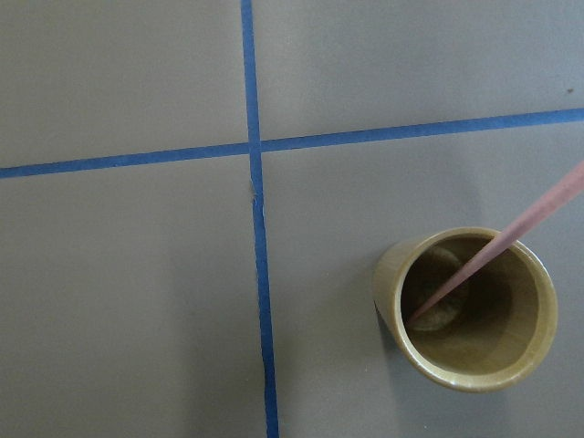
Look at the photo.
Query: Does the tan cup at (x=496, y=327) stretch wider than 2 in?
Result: Yep.
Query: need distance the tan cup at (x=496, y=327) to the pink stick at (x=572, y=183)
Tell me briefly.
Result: Straight-line distance, the tan cup at (x=496, y=327) to the pink stick at (x=572, y=183): 5.1 in.
